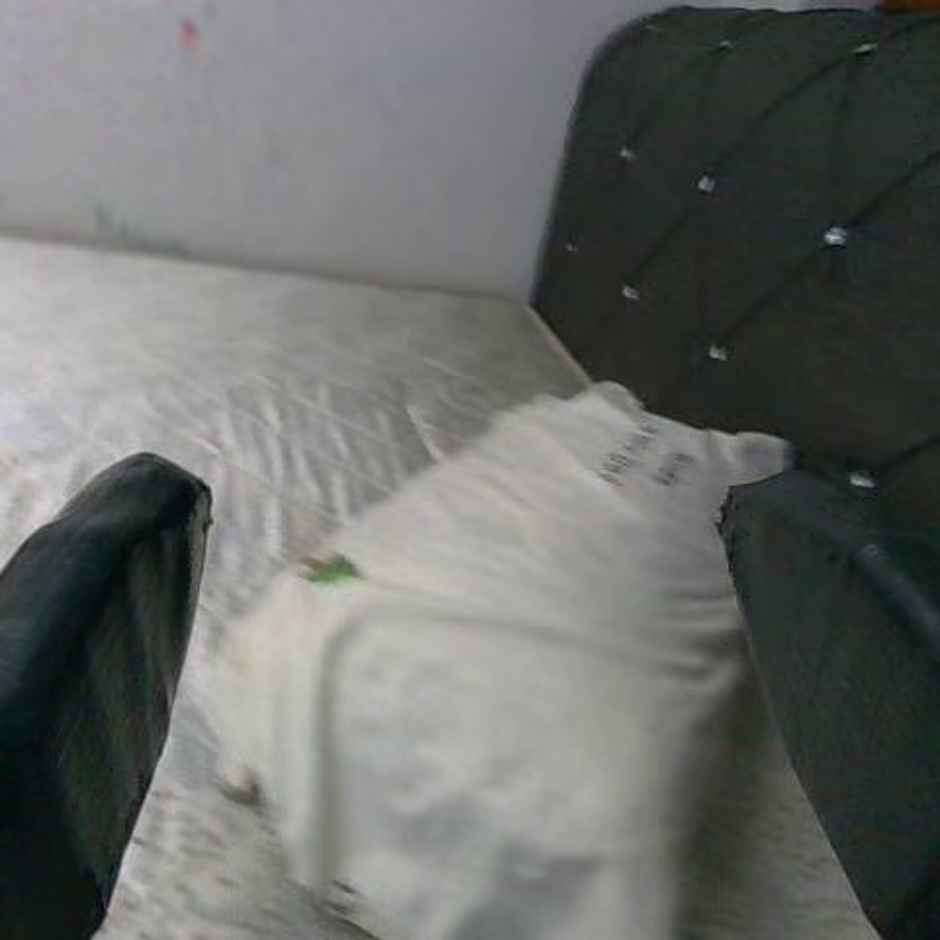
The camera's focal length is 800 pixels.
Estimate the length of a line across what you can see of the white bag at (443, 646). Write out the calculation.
Real size ≈ 31.0 cm
Edge pixels: (266, 599), (722, 720)
Size in pixels = √((722 − 266)² + (720 − 599)²) = 472 px
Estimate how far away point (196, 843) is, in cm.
49.1
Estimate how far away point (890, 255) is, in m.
0.708
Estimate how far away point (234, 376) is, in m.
1.081
